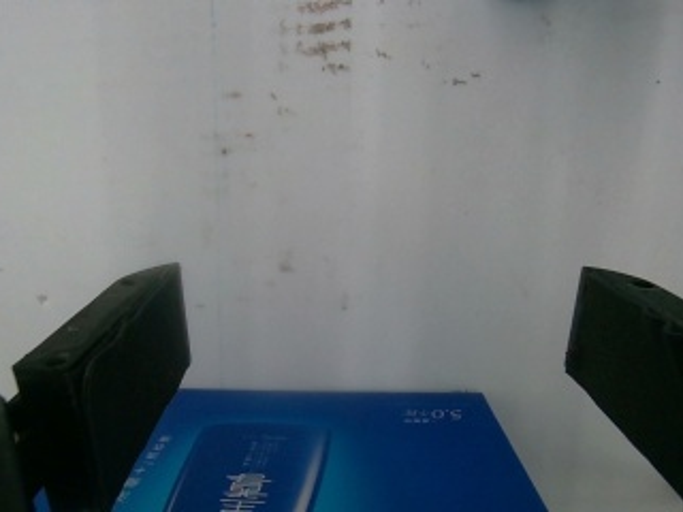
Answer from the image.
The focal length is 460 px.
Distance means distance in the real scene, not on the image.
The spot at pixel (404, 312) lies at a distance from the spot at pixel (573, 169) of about 0.125 m.
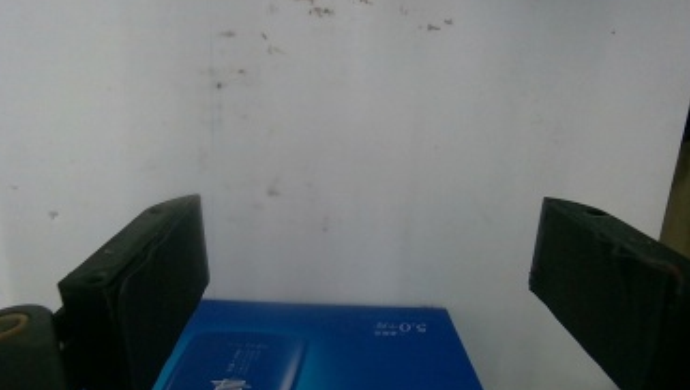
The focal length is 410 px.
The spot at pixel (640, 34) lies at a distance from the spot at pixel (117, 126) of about 0.331 m.
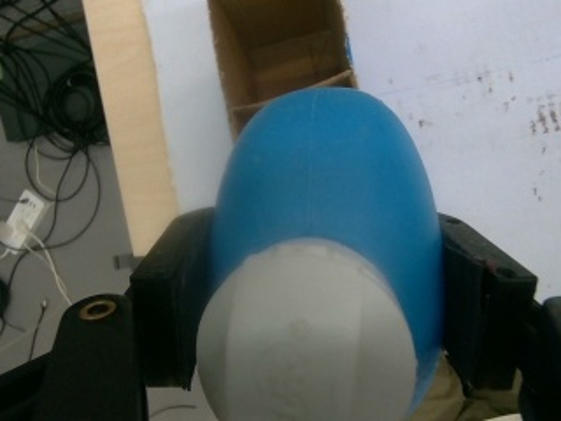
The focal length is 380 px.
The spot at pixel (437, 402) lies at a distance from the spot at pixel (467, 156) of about 0.354 m.
